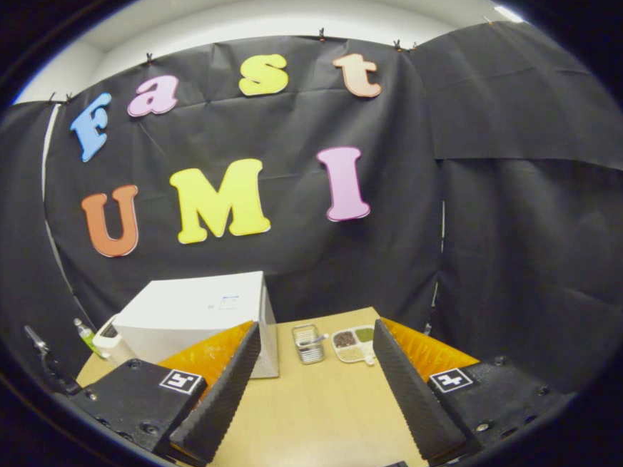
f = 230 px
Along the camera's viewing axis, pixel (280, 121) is 73 centimeters out.
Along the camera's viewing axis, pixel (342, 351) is 59 centimeters out.
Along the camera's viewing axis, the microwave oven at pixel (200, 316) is 45 centimeters out.
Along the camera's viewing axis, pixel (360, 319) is 77 centimeters out.
